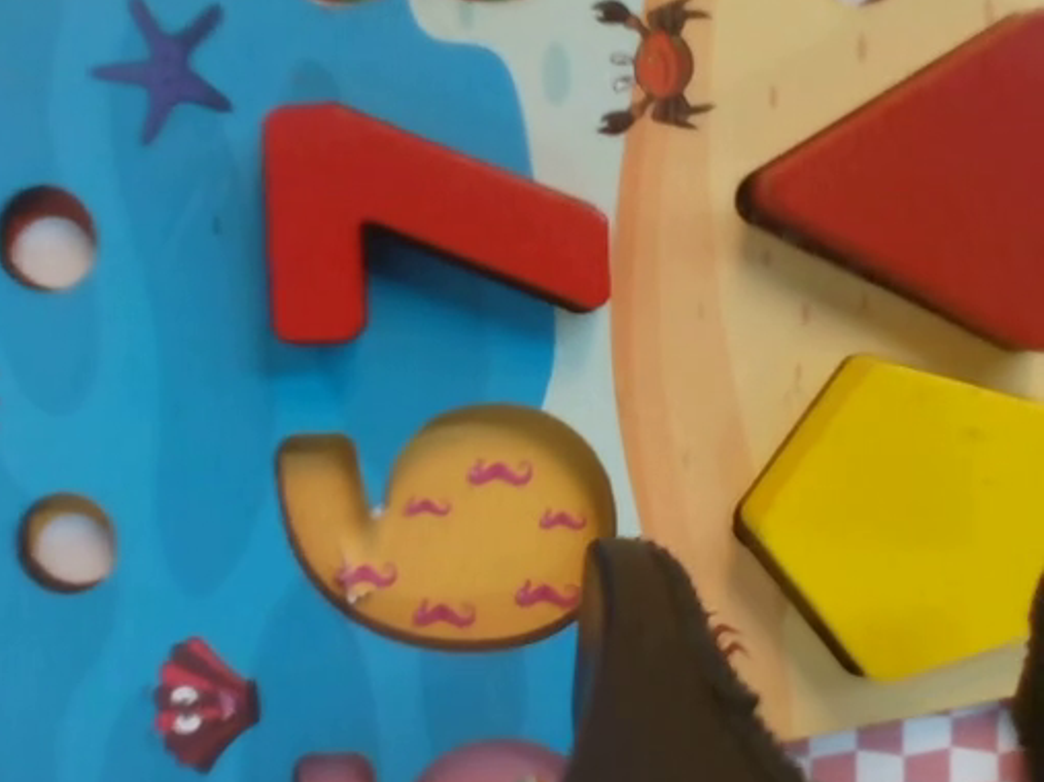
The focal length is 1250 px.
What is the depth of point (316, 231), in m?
0.142
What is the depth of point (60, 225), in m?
0.153
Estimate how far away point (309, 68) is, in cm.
14.7
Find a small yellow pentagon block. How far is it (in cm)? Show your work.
Location: (894, 515)
Edges: (855, 670), (936, 375)
Size in pixels = sqrt((936 - 855)^2 + (670 - 375)^2) = 306 px
Real size ≈ 3.4 cm
Depth = focal length * real size / size in pixels = 1250 * 3.4 / 306 = 13.9 cm
